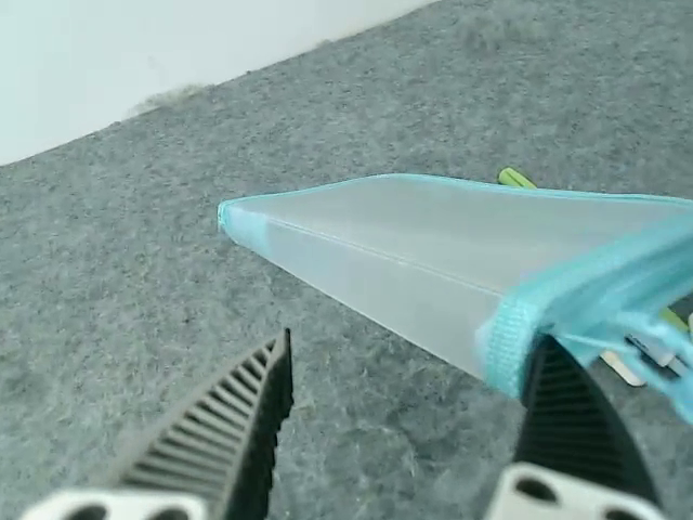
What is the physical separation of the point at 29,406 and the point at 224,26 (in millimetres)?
255

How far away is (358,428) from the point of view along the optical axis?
21.6 cm

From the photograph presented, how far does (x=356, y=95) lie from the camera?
298 mm

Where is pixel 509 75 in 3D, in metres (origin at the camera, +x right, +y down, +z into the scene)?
(0.102, -0.110, 0.294)

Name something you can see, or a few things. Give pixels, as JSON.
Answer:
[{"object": "pouch", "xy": [433, 255]}]

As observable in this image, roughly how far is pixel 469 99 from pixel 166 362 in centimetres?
22.1

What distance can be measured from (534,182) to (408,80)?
0.098 m

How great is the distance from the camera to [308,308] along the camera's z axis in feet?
0.786

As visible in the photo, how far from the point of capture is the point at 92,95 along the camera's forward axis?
0.325 meters

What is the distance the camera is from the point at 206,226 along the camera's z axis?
26.4cm

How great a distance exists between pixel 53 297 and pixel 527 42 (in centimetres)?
30.8

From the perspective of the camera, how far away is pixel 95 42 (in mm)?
326

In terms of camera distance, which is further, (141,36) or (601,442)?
(141,36)

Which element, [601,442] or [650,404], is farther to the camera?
[650,404]

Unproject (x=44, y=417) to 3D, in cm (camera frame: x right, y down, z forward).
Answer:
(-13.5, 7.2, 22.6)

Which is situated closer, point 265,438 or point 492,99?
point 265,438

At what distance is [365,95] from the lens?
0.298m

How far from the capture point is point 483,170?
0.269 meters
